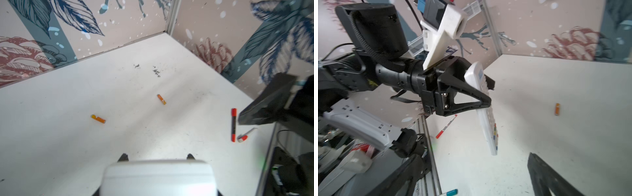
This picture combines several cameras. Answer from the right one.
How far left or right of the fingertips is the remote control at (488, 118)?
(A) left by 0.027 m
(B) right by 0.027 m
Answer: B
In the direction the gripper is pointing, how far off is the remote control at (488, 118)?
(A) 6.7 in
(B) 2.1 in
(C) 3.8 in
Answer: C
